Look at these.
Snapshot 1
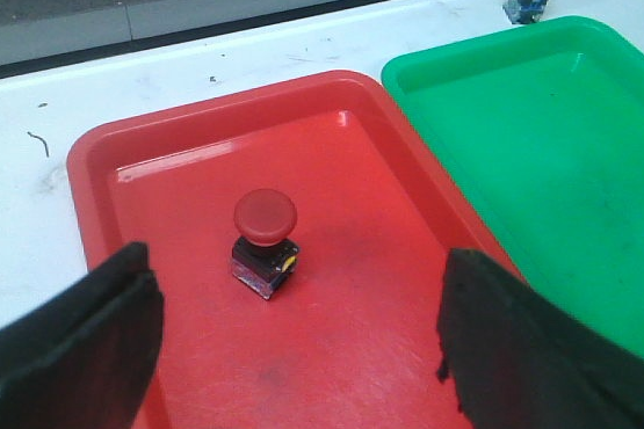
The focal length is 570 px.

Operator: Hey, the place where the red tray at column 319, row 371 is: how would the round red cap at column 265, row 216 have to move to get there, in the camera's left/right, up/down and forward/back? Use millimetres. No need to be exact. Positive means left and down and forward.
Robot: (-33, 99, 18)
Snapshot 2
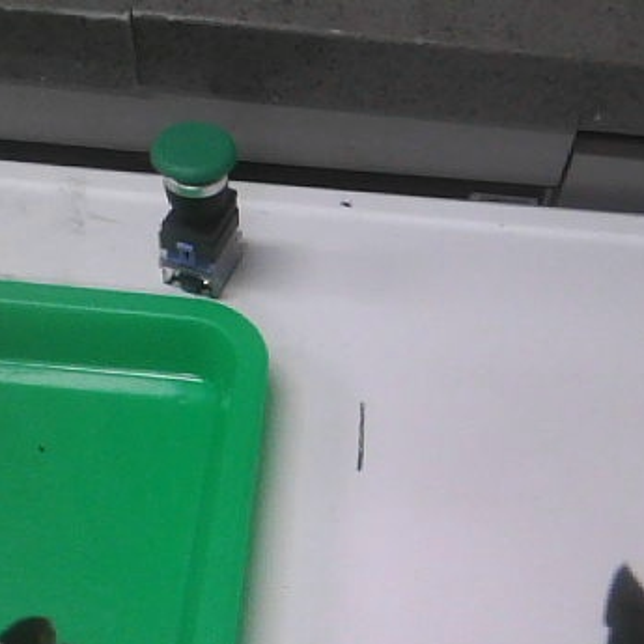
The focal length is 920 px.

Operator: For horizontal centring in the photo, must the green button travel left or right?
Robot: right
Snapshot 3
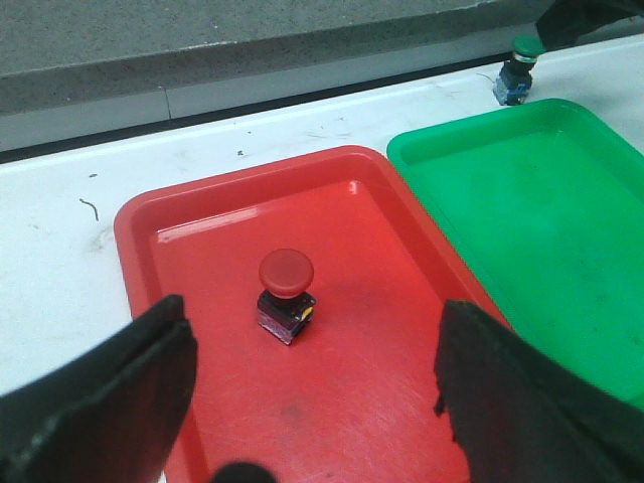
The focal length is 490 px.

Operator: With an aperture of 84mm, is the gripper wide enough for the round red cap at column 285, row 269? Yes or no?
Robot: yes
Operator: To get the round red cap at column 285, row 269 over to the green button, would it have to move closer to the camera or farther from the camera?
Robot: farther
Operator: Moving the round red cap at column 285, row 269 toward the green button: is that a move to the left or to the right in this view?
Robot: right
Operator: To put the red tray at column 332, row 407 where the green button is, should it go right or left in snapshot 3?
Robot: right
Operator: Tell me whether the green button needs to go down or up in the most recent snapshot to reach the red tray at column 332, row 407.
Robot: down
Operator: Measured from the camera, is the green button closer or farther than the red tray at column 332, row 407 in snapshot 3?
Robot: farther
